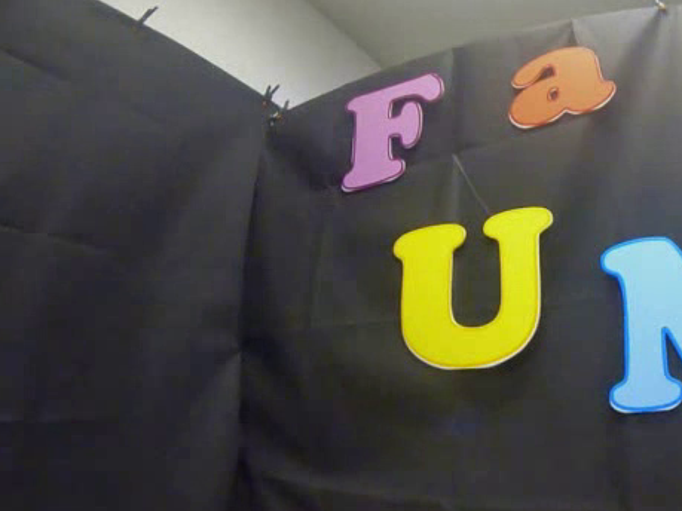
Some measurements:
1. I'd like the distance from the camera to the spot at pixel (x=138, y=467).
25.6 inches or so.
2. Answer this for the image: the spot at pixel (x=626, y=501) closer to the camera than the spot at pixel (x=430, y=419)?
yes
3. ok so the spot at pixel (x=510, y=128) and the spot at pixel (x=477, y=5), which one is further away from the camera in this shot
The spot at pixel (x=477, y=5) is the farther one.
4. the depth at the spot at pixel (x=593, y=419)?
Around 21.3 inches.
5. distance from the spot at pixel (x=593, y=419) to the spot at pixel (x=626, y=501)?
About 5.7 inches, straight-line.
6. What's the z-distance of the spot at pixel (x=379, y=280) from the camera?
Around 32.6 inches.
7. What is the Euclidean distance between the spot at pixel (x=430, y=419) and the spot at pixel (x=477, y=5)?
Looks like 56.3 inches.
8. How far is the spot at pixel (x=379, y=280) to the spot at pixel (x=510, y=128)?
Just about 15.1 inches.
